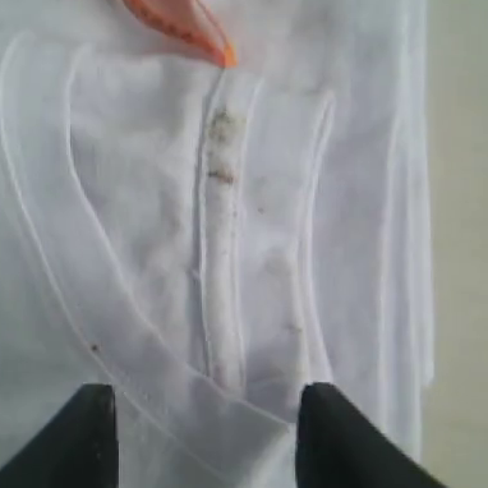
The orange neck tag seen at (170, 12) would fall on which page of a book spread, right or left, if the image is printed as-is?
Left
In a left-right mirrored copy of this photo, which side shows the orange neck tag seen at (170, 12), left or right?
Right
